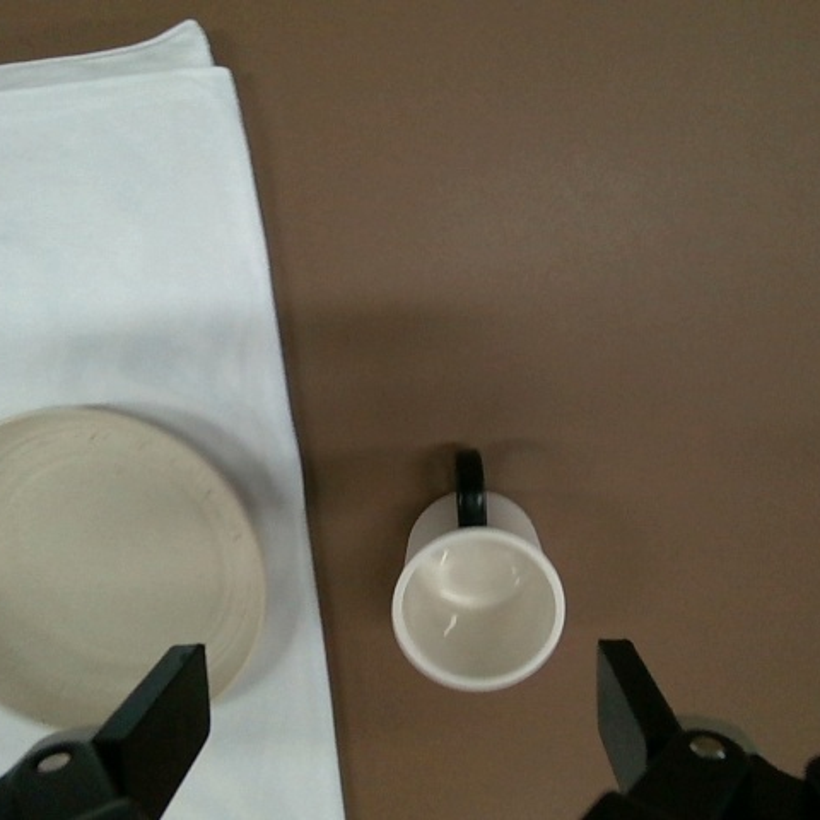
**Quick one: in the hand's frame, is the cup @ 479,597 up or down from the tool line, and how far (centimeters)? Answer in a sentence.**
The TCP, moving up or down in the end effector's frame to center on the cup @ 479,597, needs to go 9.7cm down.

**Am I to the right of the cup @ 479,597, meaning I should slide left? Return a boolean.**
False

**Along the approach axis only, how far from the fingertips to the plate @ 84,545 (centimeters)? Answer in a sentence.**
Measured along the approach axis, the fingertips are short of the plate @ 84,545 by 26.6cm.

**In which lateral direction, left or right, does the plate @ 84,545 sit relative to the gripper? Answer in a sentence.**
In this image, the plate @ 84,545 sits on the gripper's left.

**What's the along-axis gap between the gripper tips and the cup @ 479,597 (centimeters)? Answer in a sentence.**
The approach depth from the fingertips to the cup @ 479,597 is about 27.4cm.

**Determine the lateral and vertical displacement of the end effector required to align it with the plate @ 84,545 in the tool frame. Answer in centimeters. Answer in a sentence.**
The alignment correction needed for the plate @ 84,545 in the end effector's frame is 22.5cm left and 5.9cm down.

